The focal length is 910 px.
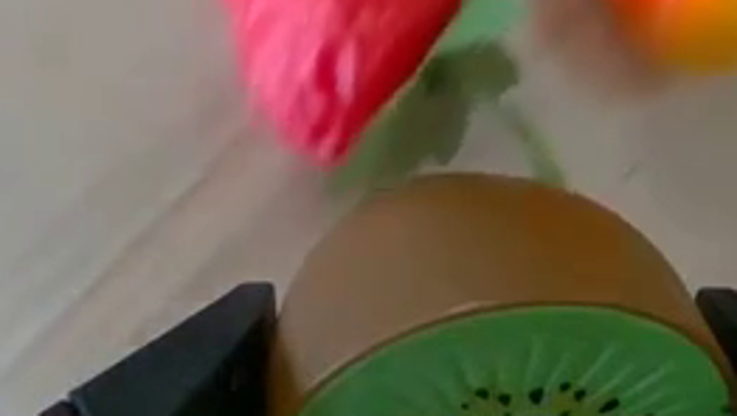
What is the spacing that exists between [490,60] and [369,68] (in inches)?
1.45

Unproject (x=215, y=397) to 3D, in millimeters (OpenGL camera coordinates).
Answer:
(-14, -17, -83)

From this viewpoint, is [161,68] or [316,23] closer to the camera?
[316,23]

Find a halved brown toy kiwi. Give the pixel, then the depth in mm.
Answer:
(496, 383), 85 mm

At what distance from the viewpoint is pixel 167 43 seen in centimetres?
13.0

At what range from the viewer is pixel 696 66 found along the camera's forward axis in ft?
0.42

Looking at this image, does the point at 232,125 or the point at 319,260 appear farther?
the point at 232,125

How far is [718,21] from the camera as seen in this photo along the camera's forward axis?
0.397ft

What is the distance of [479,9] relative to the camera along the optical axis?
0.14m

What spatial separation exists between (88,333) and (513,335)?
7.2 centimetres

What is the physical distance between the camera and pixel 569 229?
0.09 meters

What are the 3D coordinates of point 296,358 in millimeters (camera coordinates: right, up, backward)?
(-7, -14, -88)

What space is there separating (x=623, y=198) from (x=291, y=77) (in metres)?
0.06

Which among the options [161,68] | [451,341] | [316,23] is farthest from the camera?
[161,68]

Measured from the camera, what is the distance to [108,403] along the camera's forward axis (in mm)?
76

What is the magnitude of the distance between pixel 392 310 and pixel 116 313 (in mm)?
61

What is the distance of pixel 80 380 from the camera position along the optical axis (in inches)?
5.14

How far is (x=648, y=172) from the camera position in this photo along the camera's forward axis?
0.14 metres
